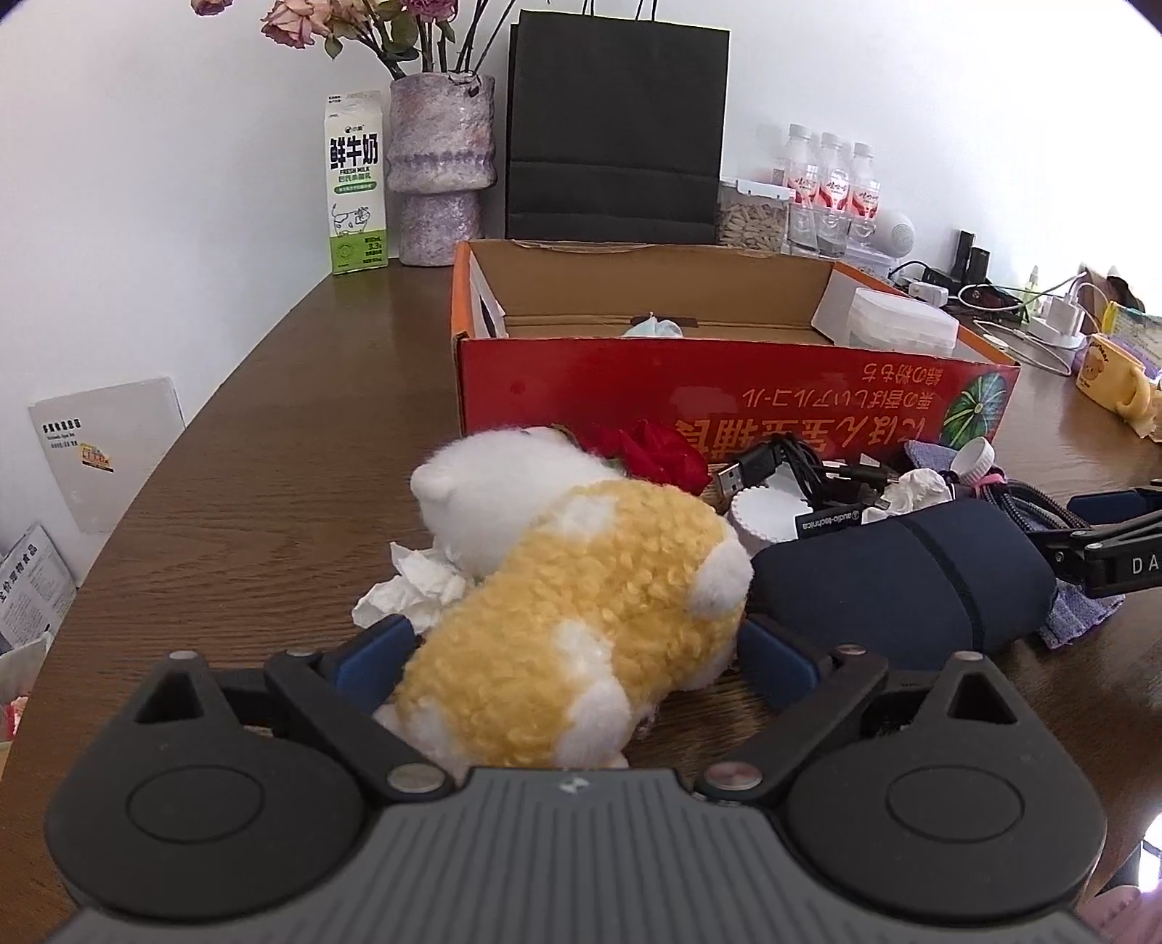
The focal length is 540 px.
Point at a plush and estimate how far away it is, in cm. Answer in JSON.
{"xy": [615, 601], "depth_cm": 12.0}
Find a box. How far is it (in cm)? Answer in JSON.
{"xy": [538, 313], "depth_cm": 40.9}
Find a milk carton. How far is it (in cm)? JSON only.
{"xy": [356, 214], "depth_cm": 55.0}
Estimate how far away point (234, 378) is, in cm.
33.4
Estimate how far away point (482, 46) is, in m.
0.51
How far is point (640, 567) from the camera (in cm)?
12.5
